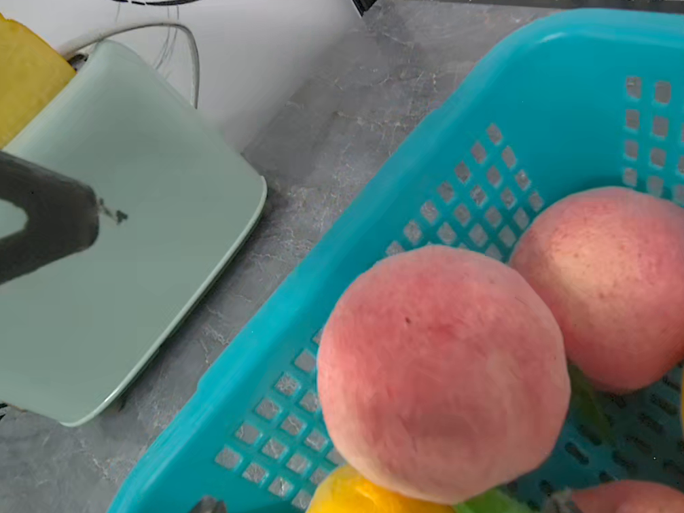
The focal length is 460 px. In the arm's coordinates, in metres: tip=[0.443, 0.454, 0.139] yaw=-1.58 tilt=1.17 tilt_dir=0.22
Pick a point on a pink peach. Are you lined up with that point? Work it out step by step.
Pink peach: pixel (441, 370)
Where the gripper would land if lowered vertically: (459, 497)
Gap right in the image ≈ 0.006 m, ignoring height (the point only appears left of the landing spot because of the viewpoint)
Gap up in the image ≈ 0.025 m
Image right, in the arm's axes = (cos(yaw), sin(yaw)) = (cos(-1.58), sin(-1.58)) = (-0.009, -1.000)
Image up, in the arm's axes = (-sin(yaw), cos(yaw)) = (1.000, -0.009)
Move = gap right * image right + gap up * image up = 0.006 * (-0.009, -1.000) + 0.025 * (1.000, -0.009) = (0.025, -0.006) m
New position = tip + move = (0.443, 0.454) + (0.025, -0.006) = (0.468, 0.448) m
Distance to move = sqrt(0.025^2 + (-0.006)^2) = 0.026 m
Lined up (within 0.02 m)? 0.026 >= 0.02, so no
